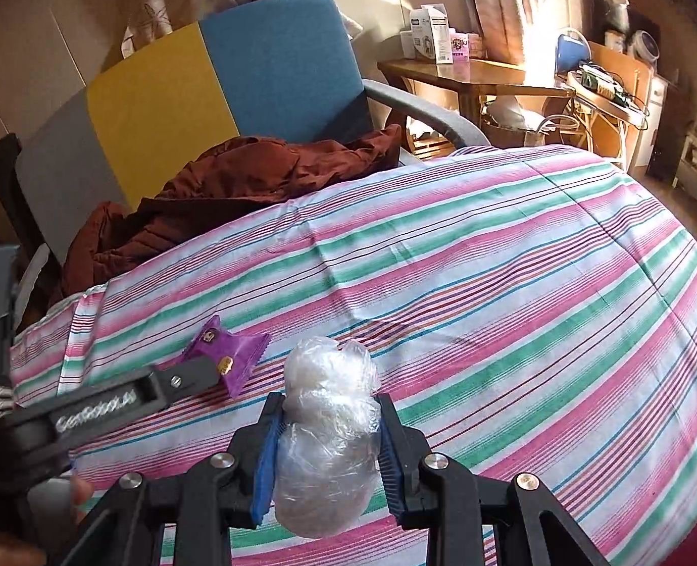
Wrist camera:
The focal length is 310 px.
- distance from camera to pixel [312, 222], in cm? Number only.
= 33.9
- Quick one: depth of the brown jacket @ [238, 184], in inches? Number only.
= 17.4
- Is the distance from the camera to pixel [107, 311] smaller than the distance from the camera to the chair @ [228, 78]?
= yes
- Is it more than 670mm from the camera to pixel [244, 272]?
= no
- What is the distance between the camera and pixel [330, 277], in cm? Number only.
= 28.2
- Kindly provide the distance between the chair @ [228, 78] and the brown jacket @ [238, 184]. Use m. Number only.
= 0.471
